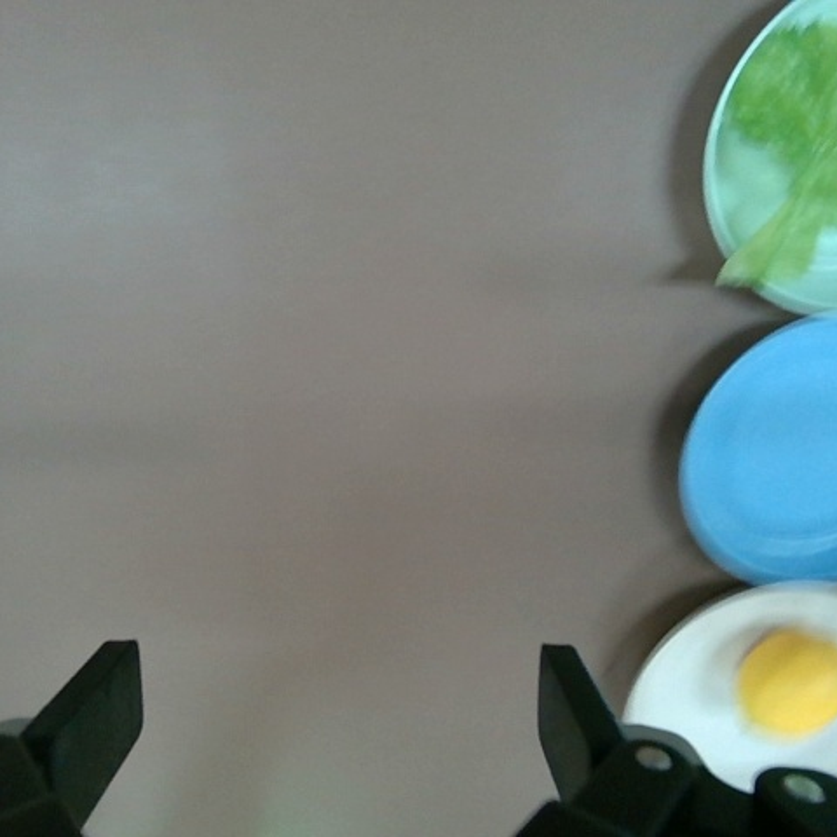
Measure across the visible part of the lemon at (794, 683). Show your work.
Physical size: about 8.4 cm
Opposite edges: (776, 737), (812, 631)
Apparent size = sqrt((812 - 776)^2 + (737 - 631)^2) = 112 px
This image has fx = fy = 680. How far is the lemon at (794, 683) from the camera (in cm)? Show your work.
Distance = focal length * physical size / apparent size = 680 * 8.4 / 112 = 51.0 cm
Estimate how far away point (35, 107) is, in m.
0.42
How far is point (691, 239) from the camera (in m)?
0.44
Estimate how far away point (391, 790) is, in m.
0.58
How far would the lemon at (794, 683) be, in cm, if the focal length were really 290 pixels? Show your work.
Distance = focal length * physical size / apparent size = 290 * 8.4 / 112 = 21.8 cm
